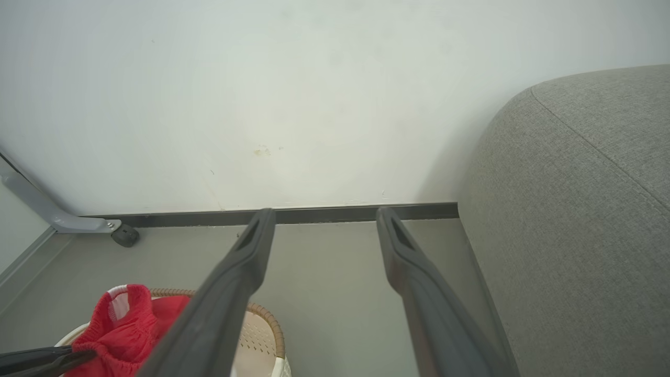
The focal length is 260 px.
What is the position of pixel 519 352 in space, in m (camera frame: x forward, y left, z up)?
(0.269, -0.200, -0.157)

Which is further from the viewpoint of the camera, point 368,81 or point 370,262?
point 370,262

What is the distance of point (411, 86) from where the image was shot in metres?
0.390

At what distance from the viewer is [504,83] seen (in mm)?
370

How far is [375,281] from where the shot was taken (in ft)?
1.625

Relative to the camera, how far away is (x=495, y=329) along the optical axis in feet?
1.310

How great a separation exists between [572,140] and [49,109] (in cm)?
83.1

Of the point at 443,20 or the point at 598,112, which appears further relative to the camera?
the point at 443,20

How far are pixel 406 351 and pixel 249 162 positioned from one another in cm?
44.8

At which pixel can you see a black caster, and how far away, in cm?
(124, 237), 63.0 cm

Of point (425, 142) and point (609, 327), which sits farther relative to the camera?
point (425, 142)

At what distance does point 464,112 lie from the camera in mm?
407

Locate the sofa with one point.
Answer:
(576, 210)

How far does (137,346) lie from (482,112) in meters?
0.541

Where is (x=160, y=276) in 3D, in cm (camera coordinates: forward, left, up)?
(57.3, 39.6, -15.5)

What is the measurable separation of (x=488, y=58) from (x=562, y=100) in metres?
0.133

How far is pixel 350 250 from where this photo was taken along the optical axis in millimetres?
552

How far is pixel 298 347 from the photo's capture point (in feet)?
1.417

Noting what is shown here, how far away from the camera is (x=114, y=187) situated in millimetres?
609
